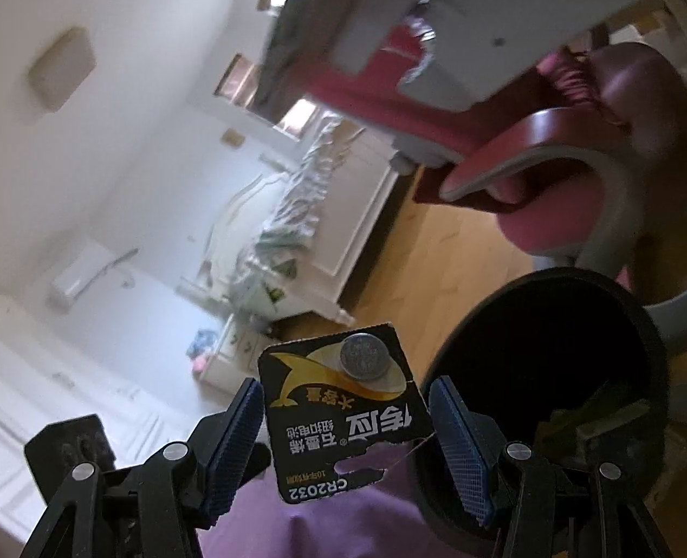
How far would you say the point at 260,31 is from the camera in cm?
325.0

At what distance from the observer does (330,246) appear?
196.3 centimetres

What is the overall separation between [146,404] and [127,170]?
9.736 ft

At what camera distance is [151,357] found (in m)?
2.699

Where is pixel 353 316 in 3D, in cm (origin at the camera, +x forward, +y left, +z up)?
(199.3, -6.0, -22.0)

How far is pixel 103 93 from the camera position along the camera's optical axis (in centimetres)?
215.8

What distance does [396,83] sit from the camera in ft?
1.304

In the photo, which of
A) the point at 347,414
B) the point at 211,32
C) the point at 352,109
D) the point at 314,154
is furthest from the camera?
the point at 211,32

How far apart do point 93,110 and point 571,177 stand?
3476 mm

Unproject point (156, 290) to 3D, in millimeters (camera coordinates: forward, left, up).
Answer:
(3283, 2052, -96)

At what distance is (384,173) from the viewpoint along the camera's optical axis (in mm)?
2244

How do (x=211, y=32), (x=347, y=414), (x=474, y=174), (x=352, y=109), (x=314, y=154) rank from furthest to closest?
1. (x=211, y=32)
2. (x=314, y=154)
3. (x=352, y=109)
4. (x=474, y=174)
5. (x=347, y=414)

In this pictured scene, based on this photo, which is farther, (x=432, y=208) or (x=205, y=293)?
(x=205, y=293)

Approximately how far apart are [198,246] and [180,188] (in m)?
0.800

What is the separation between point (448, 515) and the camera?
0.794ft

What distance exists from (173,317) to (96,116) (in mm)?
2250

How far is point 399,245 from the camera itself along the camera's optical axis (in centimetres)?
195.3

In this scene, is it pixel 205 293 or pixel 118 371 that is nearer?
pixel 118 371

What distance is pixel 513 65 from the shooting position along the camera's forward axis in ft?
0.600

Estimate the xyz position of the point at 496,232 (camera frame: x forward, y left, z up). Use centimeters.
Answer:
(119.1, -58.6, 18.6)

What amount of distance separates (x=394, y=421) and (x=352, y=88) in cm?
42.9

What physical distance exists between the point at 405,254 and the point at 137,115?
11.057ft
